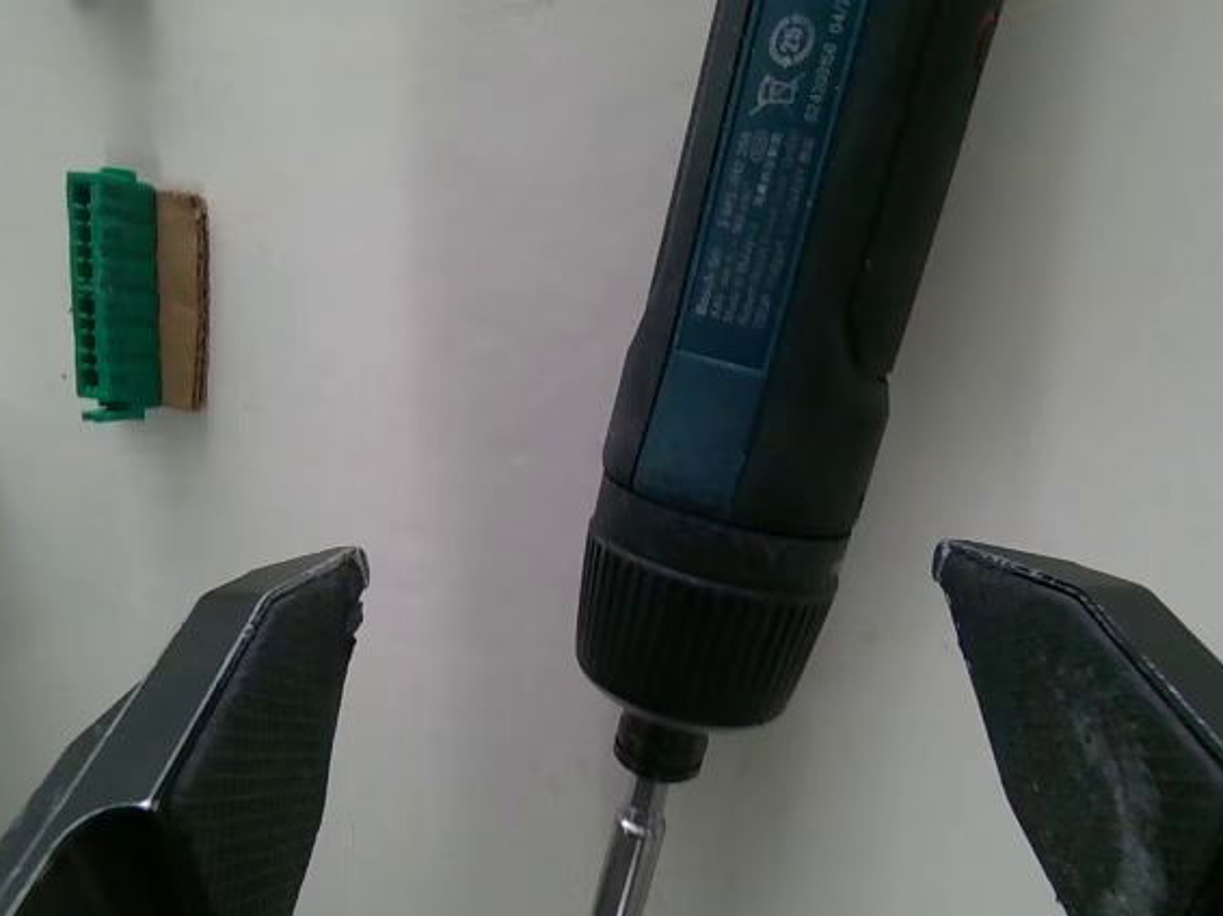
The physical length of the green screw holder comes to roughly 5 cm.
